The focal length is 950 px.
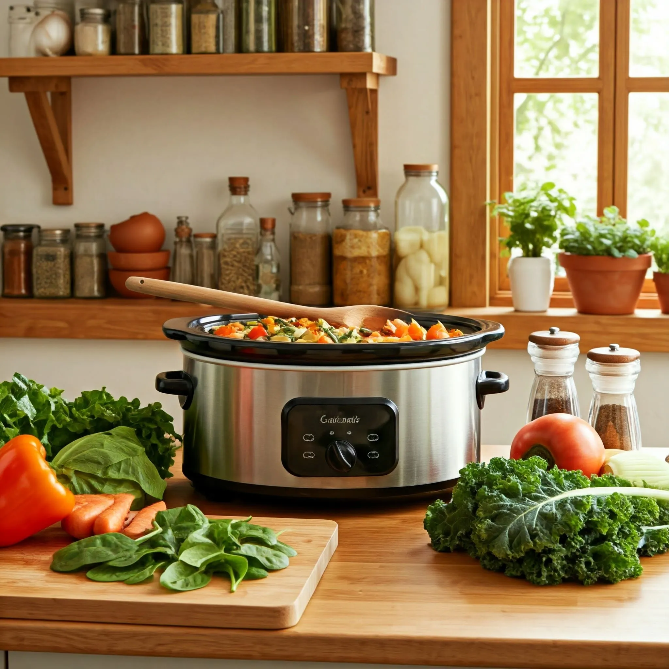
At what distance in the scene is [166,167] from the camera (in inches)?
110

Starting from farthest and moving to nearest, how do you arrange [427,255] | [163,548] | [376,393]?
[427,255] → [376,393] → [163,548]

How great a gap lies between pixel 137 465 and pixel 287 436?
19 centimetres

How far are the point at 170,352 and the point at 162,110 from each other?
72 centimetres

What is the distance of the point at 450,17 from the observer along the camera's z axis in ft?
8.48

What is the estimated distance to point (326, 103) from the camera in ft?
8.84

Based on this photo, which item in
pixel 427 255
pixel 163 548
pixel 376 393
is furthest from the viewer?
pixel 427 255

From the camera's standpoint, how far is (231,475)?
3.91 ft

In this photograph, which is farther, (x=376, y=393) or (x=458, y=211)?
(x=458, y=211)

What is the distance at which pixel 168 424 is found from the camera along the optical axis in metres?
1.27

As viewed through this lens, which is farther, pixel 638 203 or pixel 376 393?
pixel 638 203

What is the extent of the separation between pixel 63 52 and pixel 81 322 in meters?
0.75

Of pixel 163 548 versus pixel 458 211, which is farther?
pixel 458 211

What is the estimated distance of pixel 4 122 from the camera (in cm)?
286

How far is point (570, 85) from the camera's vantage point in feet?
8.71

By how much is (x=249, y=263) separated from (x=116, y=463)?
5.07 ft

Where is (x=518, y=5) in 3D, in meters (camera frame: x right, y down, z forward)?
(0.52, -0.93, 2.68)

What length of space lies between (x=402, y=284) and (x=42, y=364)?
1080 mm

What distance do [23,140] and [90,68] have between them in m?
0.45

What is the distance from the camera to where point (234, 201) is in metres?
2.68

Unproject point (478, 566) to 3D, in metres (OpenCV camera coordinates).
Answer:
(0.16, 0.25, 1.03)

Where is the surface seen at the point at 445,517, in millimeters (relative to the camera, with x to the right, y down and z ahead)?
(126, 208, 1076)

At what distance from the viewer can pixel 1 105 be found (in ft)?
9.37
